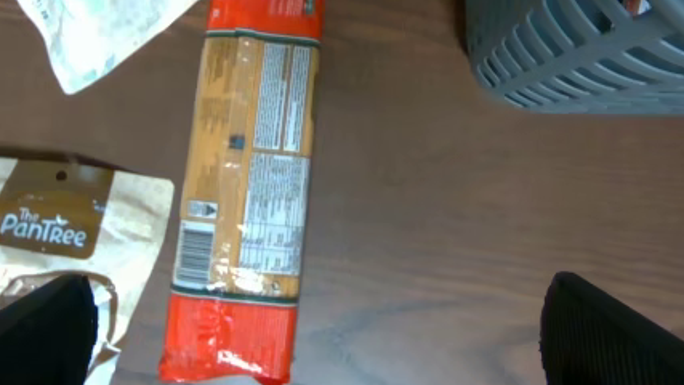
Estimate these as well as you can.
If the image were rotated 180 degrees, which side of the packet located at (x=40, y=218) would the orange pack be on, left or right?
Left

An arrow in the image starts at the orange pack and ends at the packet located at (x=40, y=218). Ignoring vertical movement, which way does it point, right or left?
Left

